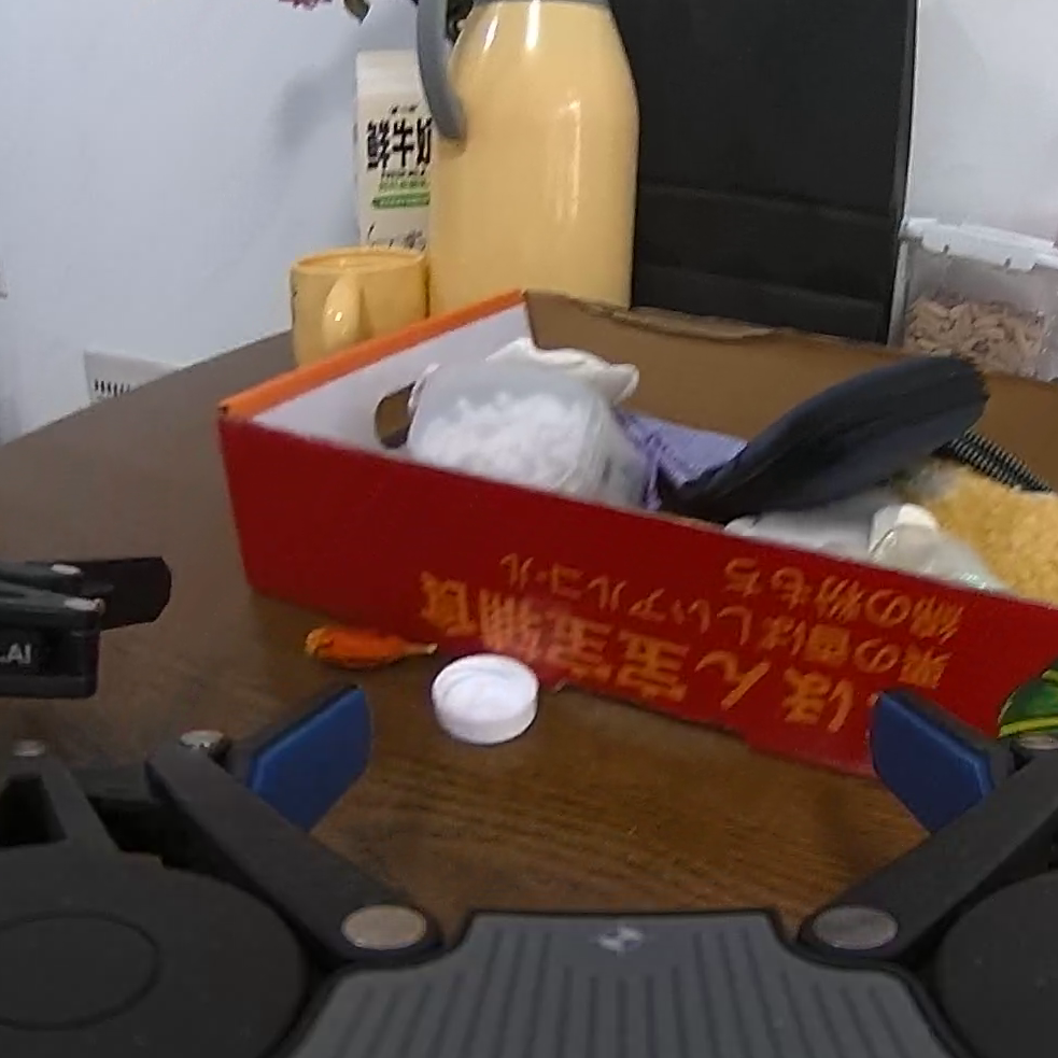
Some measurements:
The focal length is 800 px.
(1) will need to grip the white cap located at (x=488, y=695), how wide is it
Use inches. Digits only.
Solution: 1.2
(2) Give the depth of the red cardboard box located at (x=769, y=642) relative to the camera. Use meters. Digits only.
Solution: 0.200
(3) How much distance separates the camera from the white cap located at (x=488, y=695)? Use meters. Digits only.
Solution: 0.222
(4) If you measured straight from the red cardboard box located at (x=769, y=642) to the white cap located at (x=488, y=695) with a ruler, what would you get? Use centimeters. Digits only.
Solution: 8.2
